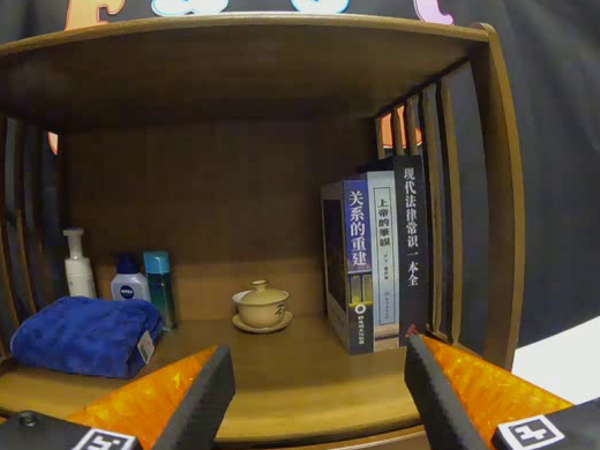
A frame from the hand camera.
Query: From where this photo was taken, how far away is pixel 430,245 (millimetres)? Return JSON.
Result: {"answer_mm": 436}
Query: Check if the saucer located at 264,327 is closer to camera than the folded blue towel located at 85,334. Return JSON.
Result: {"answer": false}
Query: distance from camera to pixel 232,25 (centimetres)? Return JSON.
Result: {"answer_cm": 26}
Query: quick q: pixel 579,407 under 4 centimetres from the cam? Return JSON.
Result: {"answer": false}
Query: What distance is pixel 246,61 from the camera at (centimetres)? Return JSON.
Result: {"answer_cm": 34}
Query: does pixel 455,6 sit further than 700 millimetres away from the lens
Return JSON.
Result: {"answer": true}
